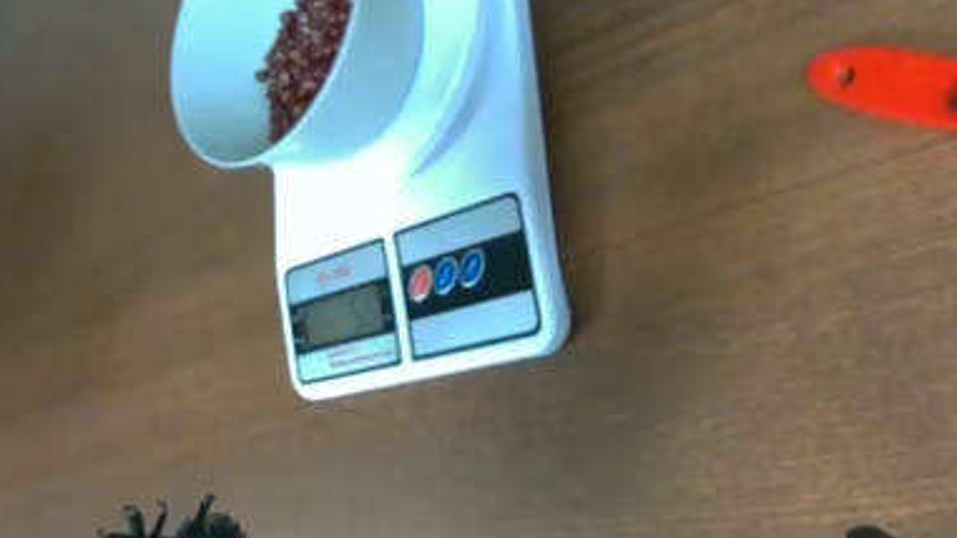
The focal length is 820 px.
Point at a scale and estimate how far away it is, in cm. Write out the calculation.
Position in the image: (418, 265)
Endpoints: (199, 154), (539, 97)
Span in the image = sqrt((539 - 199)^2 + (154 - 97)^2) = 345 px
True span: about 13.9 cm
Distance from the camera = focal length * true span / span in the image = 820 * 13.9 / 345 = 33.0 cm
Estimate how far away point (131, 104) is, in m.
0.548
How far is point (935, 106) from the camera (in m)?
0.249
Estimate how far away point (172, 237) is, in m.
0.495
